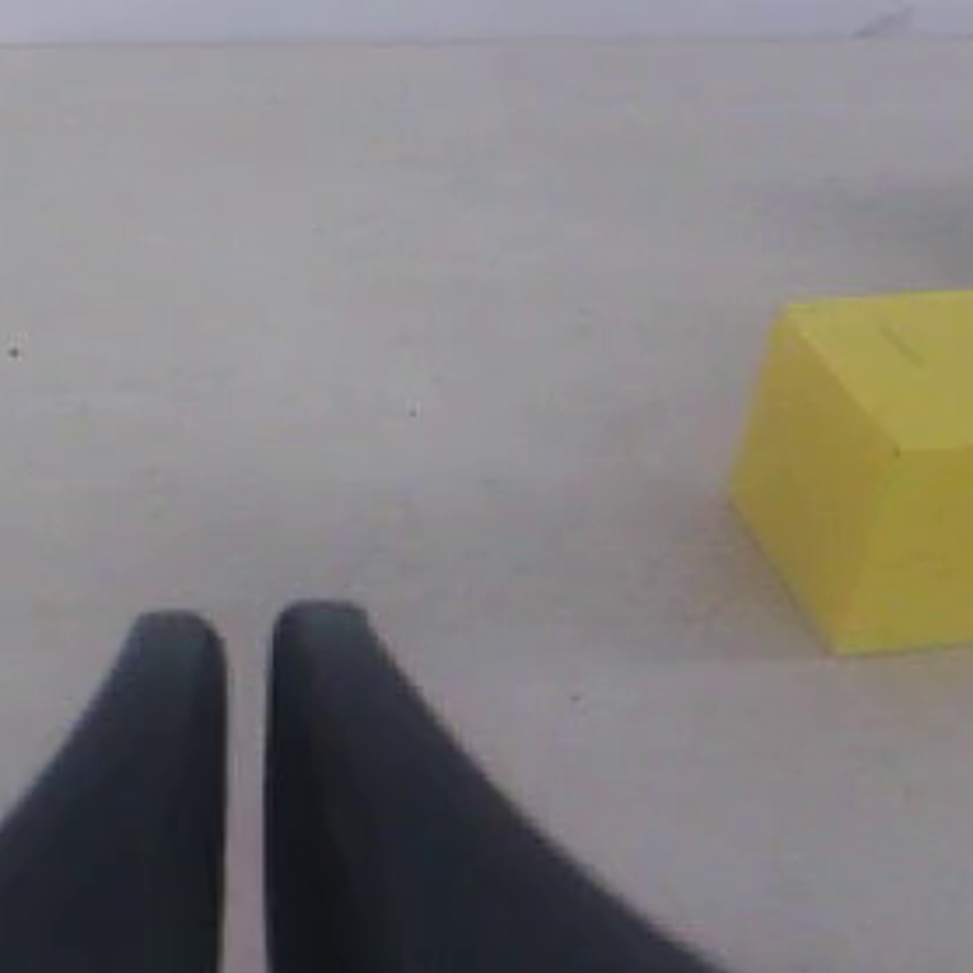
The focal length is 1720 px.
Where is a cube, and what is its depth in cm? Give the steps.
Pixel: (936, 460)
Edges: (929, 296), (951, 642)
Apparent size = sqrt((951 - 929)**2 + (642 - 296)**2) = 347 px
Physical size ~ 8.0 cm
Depth = focal length * physical size / apparent size = 1720 * 8.0 / 347 = 39.7 cm
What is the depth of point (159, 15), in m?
0.672
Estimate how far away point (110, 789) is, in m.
0.088
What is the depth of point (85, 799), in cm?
8.8
